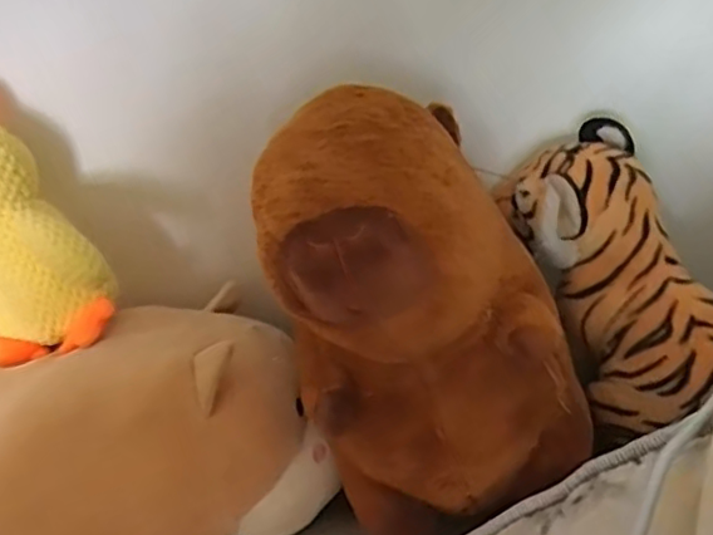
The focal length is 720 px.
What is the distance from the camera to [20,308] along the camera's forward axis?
56.3cm

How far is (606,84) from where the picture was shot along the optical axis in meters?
0.61

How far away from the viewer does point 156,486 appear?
1.585ft

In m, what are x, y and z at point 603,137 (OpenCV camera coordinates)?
(0.197, -0.104, 0.569)

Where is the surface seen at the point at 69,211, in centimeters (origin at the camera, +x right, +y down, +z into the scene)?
(-25.0, -4.9, 62.4)

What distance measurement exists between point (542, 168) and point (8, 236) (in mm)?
410

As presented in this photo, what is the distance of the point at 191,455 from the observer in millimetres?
499

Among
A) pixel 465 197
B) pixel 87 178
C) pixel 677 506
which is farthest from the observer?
pixel 87 178

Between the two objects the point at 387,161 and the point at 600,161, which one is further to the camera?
the point at 600,161

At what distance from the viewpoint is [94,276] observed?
505 millimetres

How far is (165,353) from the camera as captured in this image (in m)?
0.53

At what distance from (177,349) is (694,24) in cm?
48.7

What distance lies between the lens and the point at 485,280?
44.7 cm

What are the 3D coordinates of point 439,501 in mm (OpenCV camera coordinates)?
(57, 160, 496)

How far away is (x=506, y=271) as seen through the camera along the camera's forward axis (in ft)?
1.58

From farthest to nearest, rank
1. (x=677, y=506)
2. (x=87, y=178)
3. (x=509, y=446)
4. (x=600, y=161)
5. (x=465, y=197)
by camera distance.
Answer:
(x=87, y=178), (x=600, y=161), (x=509, y=446), (x=465, y=197), (x=677, y=506)

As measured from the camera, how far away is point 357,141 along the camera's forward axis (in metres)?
0.41

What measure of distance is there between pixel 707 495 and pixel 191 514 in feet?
1.05

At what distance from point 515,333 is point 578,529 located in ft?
0.39

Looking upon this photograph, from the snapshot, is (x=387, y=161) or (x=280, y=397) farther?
(x=280, y=397)

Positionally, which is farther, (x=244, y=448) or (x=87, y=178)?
(x=87, y=178)

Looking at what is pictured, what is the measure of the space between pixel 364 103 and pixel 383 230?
0.314 feet

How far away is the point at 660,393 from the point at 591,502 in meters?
0.12
